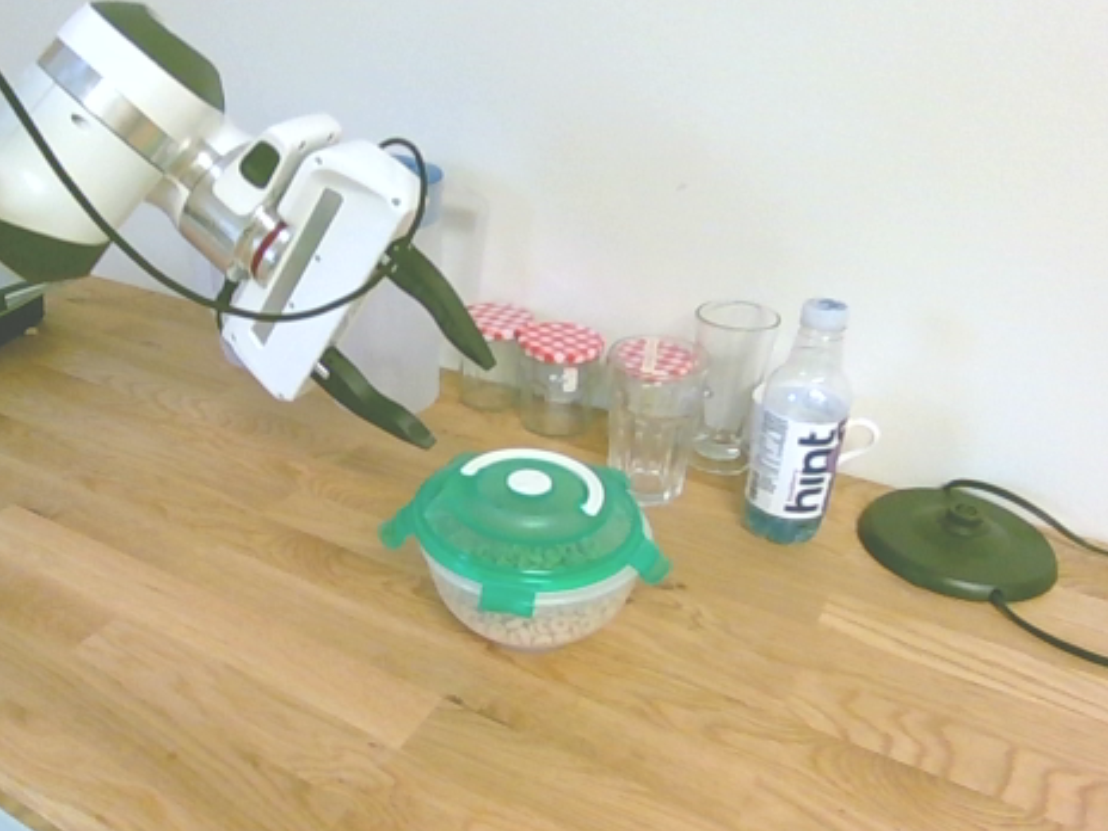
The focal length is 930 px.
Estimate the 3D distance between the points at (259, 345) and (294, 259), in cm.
8.0
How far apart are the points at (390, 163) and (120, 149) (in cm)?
16.3
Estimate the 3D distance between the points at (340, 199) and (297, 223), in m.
0.04
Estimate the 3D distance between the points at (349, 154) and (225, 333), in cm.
18.2
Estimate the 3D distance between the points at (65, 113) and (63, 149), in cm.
2.0
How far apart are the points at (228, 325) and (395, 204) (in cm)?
18.2
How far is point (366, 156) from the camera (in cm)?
59.1
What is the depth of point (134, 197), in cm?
57.6
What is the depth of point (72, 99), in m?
0.53
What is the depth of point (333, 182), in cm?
59.2
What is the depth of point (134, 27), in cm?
53.0
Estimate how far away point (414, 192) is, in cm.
59.5
